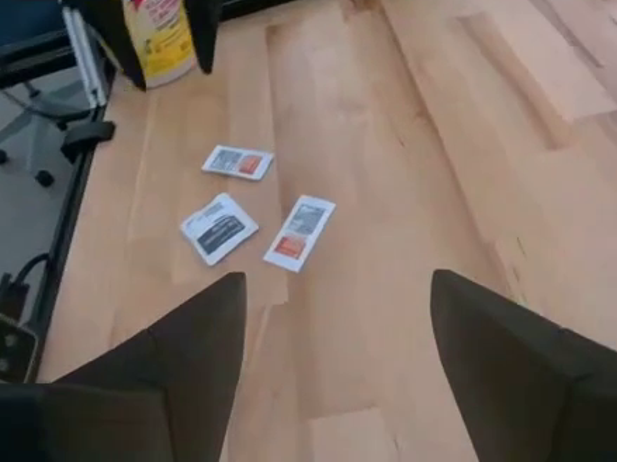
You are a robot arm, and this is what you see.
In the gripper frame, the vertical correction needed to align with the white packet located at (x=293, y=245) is 3.5 in down.
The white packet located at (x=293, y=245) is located 9.3 in from the end effector's fingertips.
